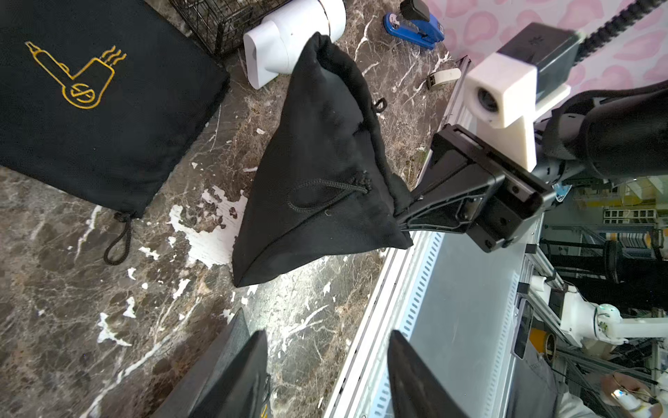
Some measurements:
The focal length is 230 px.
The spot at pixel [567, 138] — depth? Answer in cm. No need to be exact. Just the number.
20
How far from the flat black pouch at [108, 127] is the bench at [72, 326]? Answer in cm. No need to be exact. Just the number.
19
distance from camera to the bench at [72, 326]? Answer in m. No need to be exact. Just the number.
0.23
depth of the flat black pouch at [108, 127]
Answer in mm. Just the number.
243
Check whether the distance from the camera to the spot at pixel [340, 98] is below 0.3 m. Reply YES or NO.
YES
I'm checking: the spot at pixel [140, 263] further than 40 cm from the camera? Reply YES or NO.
NO
